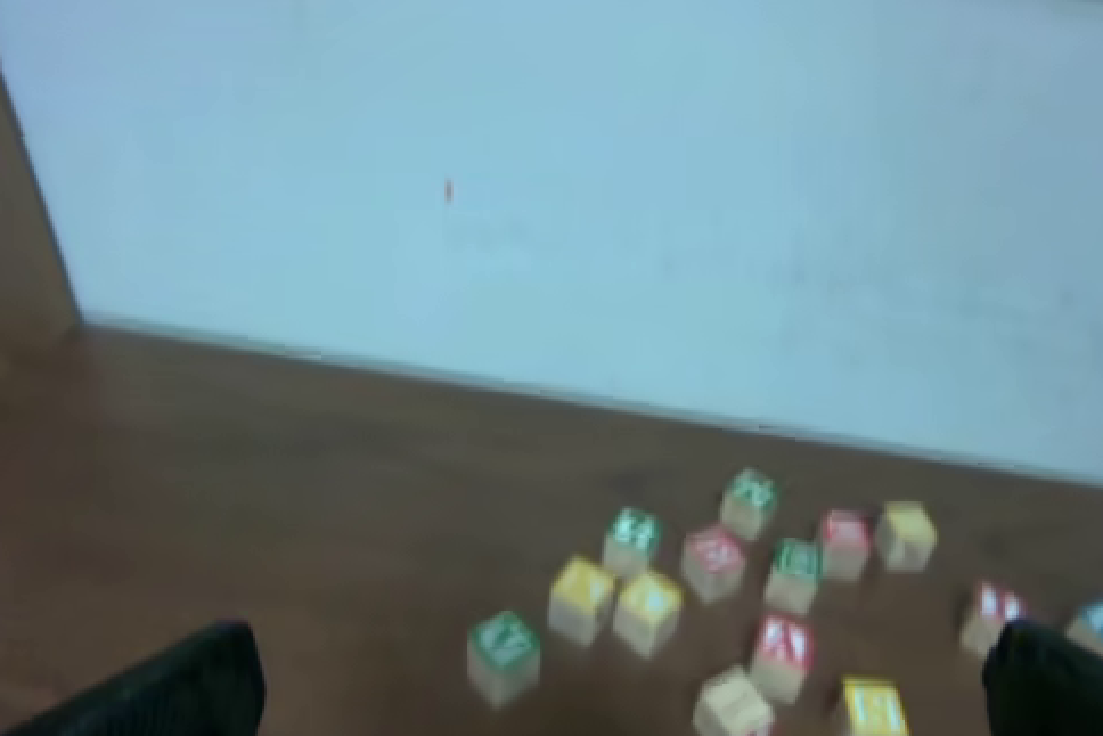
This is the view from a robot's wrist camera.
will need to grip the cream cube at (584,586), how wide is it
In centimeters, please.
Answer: 3.5
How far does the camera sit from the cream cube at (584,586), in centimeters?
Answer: 44.3
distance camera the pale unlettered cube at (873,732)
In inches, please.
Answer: 15.2
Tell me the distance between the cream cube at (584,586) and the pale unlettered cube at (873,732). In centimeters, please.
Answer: 17.6
